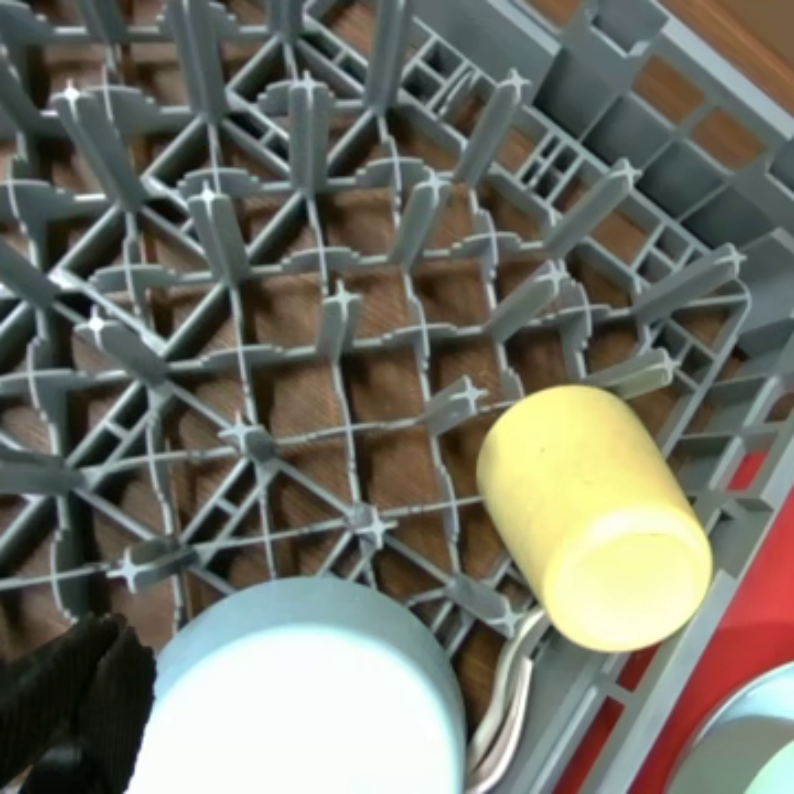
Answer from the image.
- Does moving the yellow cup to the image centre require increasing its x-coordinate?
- No.
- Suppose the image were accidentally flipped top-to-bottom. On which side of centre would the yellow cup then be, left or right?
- Right.
